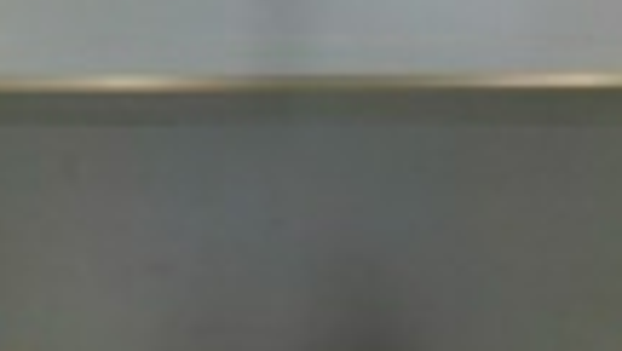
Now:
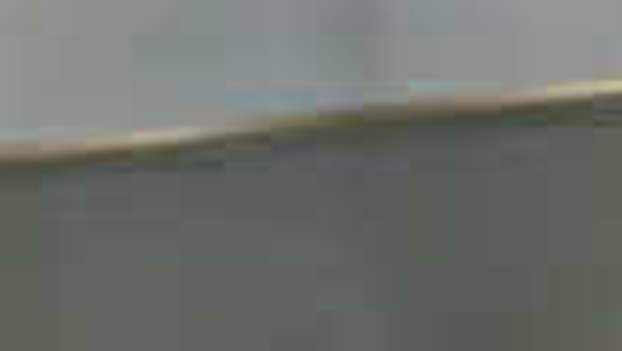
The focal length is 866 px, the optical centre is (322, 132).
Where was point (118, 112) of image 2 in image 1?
[232, 53]
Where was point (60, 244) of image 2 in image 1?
[141, 183]
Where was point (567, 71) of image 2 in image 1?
out of view
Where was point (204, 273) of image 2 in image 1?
[281, 227]
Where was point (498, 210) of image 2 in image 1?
[582, 192]
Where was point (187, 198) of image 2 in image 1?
[276, 149]
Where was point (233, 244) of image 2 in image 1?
[314, 200]
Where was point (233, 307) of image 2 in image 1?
[304, 264]
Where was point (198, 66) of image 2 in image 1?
[321, 15]
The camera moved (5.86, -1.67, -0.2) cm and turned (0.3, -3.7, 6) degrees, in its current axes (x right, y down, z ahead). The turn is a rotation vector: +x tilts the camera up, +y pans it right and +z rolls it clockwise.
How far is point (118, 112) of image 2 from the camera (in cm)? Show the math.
Match in image 1: (232, 53)
Lens distortion: small
Corrected for the turn = (232, 53) rotated by (-0.3, 3.7, -6) degrees = (281, 65)
Parallax in x = 281 - 118 = 163 px
Pixels from centre = 281 - 322 = -41 px
Depth = (focal length × move right - pixels from centre × move ahead) / parallax = (866 × 5.86 - (-41) × (-0.2)) / 163 = (5074.76 - 8.2) / 163 = 5066.56 / 163 = 31.1 cm
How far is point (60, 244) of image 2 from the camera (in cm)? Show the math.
Match in image 1: (141, 183)
Lens distortion: small
Corrected for the turn = (141, 183) rotated by (-0.3, 3.7, -6) degrees = (205, 202)
Parallax in x = 205 - 60 = 145 px
Pixels from centre = 205 - 322 = -117 px
Depth = (focal length × move right - pixels from centre × move ahead) / parallax = (866 × 5.86 - (-117) × (-0.2)) / 145 = (5074.76 - 23.4) / 145 = 5051.36 / 145 = 34.8 cm
